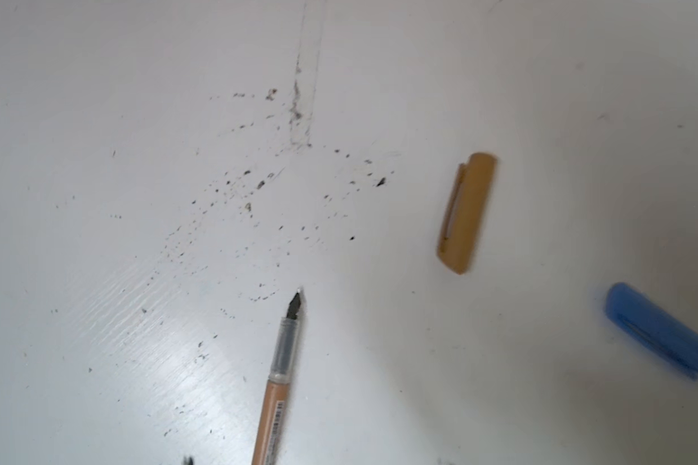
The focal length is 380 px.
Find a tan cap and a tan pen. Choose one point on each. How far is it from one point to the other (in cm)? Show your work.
Tan cap: pixel (466, 212), depth ≈ 19.2 cm
Tan pen: pixel (266, 434), depth ≈ 19.4 cm
Gap across the image ≈ 14.7 cm
Depth gap = 19.4 - 19.2 = 0.2 cm
Distance = √(gap across the image² + depth gap²) = √(14.7² + 0.2²) = 14.7 cm
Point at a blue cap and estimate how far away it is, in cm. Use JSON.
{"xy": [668, 332], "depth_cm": 17.8}
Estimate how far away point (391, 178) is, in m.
0.206
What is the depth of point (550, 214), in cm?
19.7
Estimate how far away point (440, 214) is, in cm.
20.2
